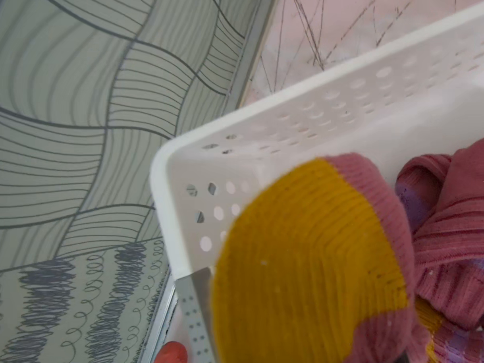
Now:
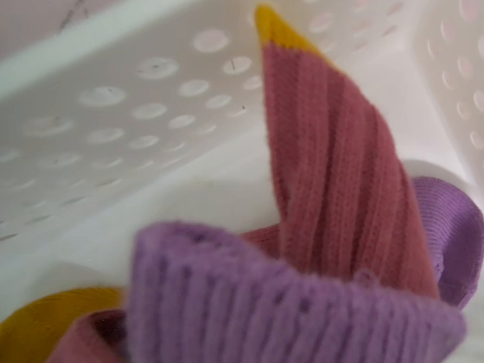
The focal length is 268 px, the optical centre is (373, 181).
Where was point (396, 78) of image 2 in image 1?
out of view
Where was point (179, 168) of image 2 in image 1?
[417, 106]
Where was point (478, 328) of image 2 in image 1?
out of view
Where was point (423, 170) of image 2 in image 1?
out of view
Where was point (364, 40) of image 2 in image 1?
out of view
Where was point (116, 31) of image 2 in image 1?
out of view
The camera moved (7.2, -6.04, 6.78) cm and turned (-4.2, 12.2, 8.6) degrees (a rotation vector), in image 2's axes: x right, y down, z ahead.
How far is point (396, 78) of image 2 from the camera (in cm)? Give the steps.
Same point in image 1: out of view, so can't triangulate
Estimated depth ≈ 13.5 cm
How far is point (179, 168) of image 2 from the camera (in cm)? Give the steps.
Same point in image 1: (417, 106)
Lens distortion: small, but non-square pixels can throw off triangulation
Estimated depth ≈ 12.4 cm
